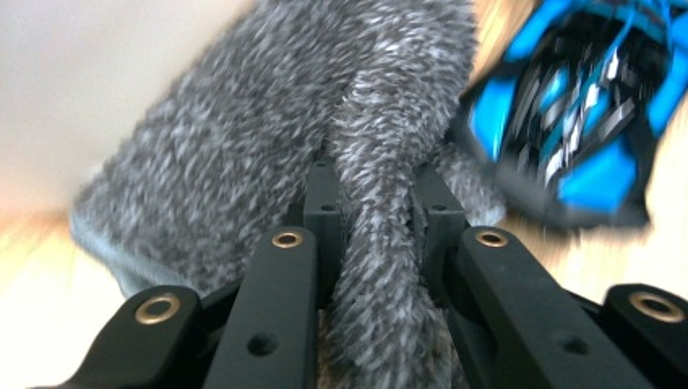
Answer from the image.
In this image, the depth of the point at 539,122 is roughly 12.1 cm.
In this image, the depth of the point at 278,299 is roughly 5.9 cm.
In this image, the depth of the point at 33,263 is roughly 12.5 cm.
